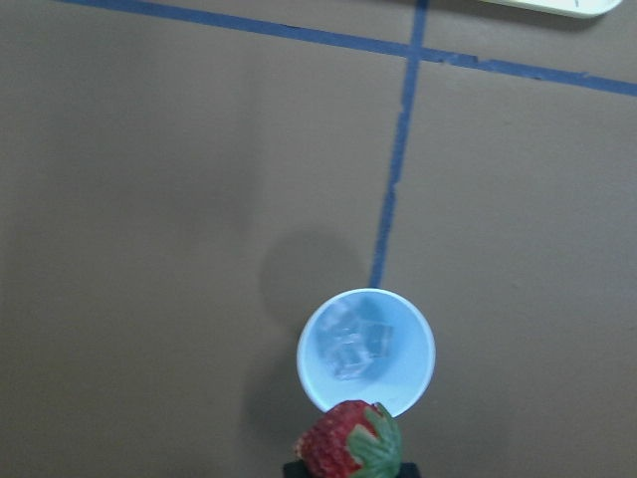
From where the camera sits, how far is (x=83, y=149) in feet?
1.123

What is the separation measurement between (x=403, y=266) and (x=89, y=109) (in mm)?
262

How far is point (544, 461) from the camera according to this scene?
353 millimetres

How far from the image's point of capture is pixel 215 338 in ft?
1.132

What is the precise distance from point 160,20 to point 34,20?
93mm

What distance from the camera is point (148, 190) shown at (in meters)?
0.344

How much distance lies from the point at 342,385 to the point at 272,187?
0.152 metres

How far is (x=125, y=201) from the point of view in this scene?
1.126 feet

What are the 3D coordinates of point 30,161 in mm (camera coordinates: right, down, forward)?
(-213, -59, 341)

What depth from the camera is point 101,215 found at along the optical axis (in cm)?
34.3

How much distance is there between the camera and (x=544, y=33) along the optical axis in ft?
1.169

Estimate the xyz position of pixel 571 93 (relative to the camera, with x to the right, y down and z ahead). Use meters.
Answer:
(0.195, -0.115, 0.357)

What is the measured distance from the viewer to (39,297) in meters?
0.340

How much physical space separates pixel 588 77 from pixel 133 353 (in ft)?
1.328

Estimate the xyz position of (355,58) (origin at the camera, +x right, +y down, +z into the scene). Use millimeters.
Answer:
(28, -139, 350)

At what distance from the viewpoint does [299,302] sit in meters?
0.347

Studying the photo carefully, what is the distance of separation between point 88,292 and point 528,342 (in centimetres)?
33.3

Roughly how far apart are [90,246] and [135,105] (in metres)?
0.110
